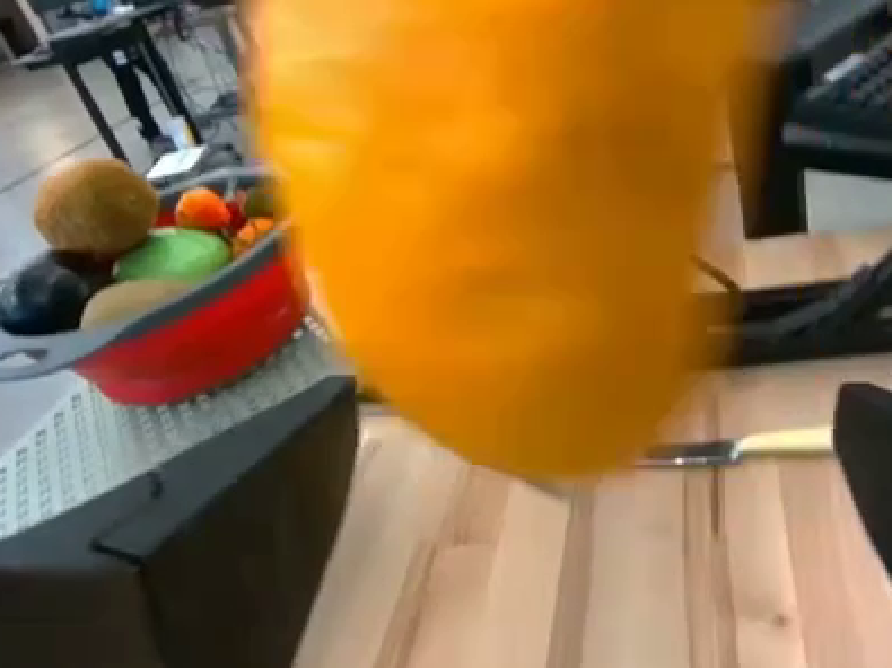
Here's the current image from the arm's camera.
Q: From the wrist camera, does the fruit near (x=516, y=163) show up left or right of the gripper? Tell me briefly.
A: I'd say left.
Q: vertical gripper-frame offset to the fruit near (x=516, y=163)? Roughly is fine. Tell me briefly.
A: Nudge it 4 centimetres up.
